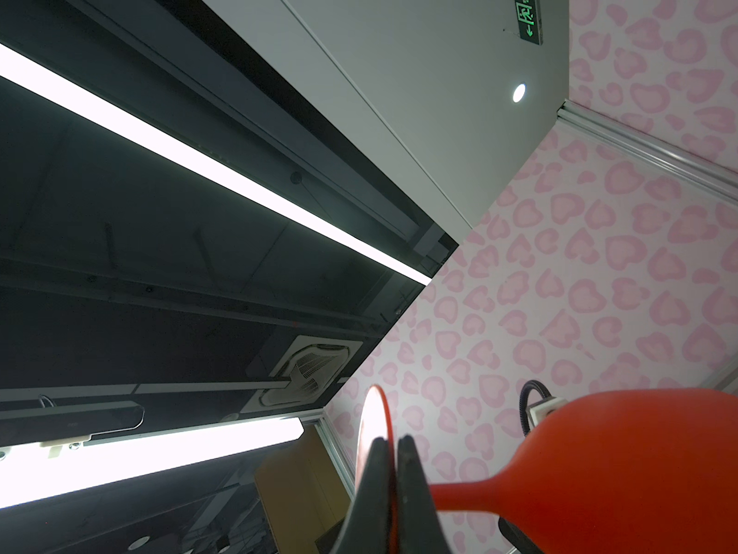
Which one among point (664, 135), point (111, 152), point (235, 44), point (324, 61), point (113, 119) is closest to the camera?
point (664, 135)

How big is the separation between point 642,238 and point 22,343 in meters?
3.074

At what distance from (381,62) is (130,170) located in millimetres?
1631

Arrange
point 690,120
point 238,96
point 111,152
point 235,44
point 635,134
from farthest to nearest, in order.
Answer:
point 111,152
point 238,96
point 235,44
point 635,134
point 690,120

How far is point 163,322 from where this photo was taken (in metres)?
2.462

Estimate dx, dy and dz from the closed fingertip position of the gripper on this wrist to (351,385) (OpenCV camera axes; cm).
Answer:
(-5.5, 26.1, 85.8)

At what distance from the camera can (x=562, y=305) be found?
0.671 metres

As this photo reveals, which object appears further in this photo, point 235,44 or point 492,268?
point 235,44

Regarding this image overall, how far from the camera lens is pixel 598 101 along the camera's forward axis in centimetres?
64.4

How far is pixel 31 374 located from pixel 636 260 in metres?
3.168

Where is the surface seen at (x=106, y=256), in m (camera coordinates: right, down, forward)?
(-1.744, -0.128, 2.200)

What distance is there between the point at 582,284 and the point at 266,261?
107.31 inches

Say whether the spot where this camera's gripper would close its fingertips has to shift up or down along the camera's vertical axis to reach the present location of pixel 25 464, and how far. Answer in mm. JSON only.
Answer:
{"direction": "down", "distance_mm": 178}

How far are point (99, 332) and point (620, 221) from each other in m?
2.901

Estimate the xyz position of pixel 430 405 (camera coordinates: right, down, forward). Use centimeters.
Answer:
(16.5, 31.4, 80.0)

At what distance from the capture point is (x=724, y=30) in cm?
38.7

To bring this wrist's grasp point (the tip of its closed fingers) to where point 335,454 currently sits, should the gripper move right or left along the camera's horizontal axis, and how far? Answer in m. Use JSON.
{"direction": "left", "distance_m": 0.096}

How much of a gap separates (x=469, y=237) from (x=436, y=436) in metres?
0.496

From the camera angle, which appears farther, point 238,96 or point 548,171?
point 238,96

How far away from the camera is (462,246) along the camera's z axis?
0.838 metres

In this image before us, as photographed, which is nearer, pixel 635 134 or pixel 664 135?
pixel 664 135

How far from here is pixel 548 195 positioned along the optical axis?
0.731 metres

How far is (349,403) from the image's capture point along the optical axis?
938 mm

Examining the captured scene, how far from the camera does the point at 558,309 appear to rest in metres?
0.672

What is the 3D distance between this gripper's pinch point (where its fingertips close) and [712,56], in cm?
68.9

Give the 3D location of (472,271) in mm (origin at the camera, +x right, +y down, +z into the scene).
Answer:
(279, -14, 807)

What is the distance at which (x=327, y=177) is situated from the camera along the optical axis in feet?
7.815
